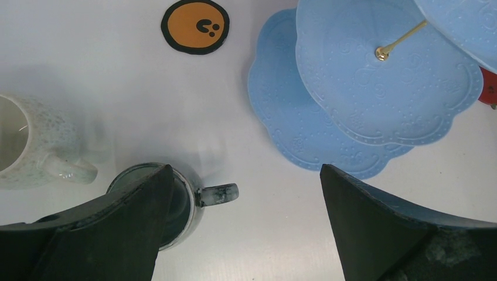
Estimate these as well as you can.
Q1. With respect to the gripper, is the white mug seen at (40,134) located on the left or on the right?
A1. Left.

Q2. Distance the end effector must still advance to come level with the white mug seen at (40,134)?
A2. About 0.066 metres.

